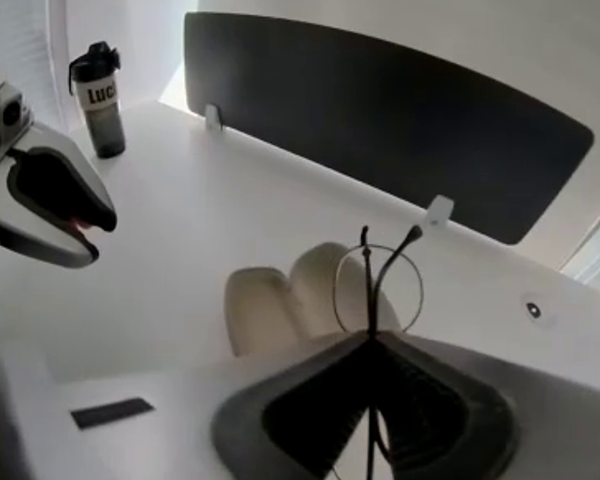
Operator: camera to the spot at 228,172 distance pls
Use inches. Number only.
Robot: 17.8
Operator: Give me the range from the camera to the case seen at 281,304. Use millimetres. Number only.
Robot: 273
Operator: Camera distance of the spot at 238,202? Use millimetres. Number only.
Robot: 403
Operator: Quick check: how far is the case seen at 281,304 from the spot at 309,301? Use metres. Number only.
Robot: 0.030
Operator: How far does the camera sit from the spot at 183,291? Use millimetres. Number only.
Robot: 299
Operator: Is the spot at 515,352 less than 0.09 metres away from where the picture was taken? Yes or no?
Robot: no
